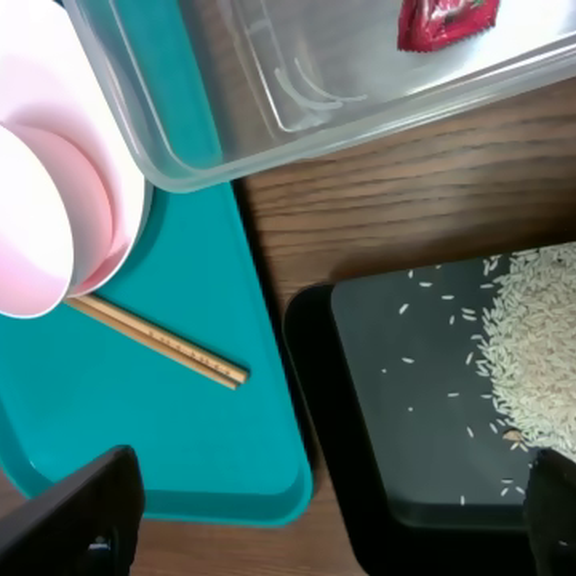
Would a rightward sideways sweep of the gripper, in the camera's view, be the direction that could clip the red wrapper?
Yes

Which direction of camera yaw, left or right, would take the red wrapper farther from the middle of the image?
Left

